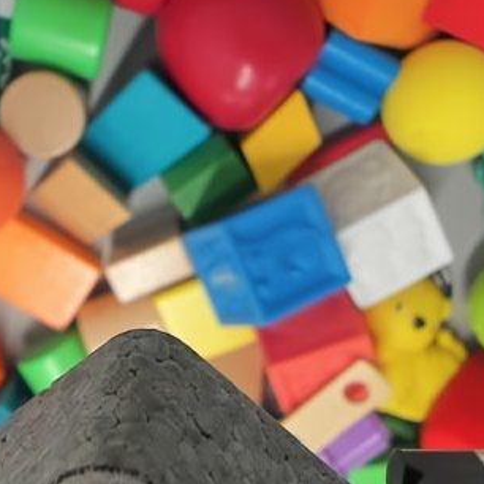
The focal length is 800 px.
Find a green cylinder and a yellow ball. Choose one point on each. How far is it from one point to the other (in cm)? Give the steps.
Green cylinder: pixel (62, 18), depth ~ 39.3 cm
Yellow ball: pixel (446, 109), depth ~ 39.2 cm
Difference across the image ~ 19.3 cm
Depth difference = 39.3 - 39.2 = 0.1 cm
Straight-line distance = sqrt(difference across the image**2 + depth difference**2) = sqrt(19.3**2 + 0.1**2) = 19.3 cm
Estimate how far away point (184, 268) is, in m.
0.428
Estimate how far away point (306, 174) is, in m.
0.439
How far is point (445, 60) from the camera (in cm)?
39.5
